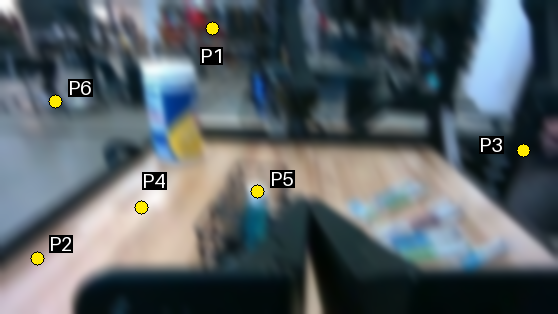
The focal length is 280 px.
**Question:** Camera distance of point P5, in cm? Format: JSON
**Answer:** {"value_cm": 35.0}

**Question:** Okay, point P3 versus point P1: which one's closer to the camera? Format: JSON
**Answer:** {"value": "point P3"}

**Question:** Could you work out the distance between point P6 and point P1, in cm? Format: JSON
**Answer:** {"value_cm": 239.5}

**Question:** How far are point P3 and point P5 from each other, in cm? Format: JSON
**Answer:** {"value_cm": 81.7}

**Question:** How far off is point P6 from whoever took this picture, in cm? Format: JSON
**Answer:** {"value_cm": 363.8}

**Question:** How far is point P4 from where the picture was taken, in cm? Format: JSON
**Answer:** {"value_cm": 48.6}

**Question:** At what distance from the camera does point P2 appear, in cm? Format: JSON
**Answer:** {"value_cm": 37.3}

